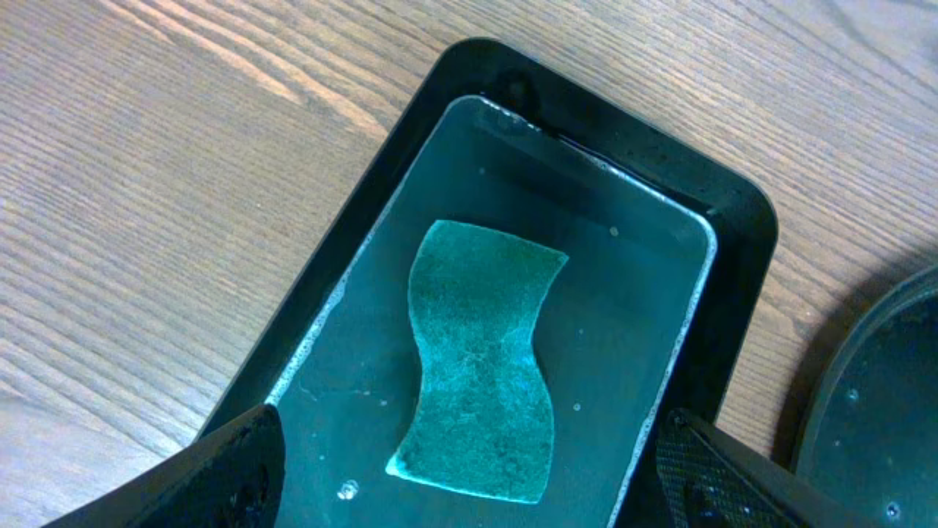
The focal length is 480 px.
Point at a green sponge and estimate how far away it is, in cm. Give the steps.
Position in the image: (477, 365)
Endpoints: (465, 493), (497, 230)
Size in the image = sqrt((497 - 465)**2 + (493 - 230)**2) = 265 px
Real size ~ 11.3 cm
Depth = focal length * real size / size in the image = 480 * 11.3 / 265 = 20.5 cm
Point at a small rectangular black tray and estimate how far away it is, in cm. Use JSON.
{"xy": [740, 220], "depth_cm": 24.7}
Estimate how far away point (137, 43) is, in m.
0.247
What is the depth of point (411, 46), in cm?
27.0
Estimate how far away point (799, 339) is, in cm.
26.5
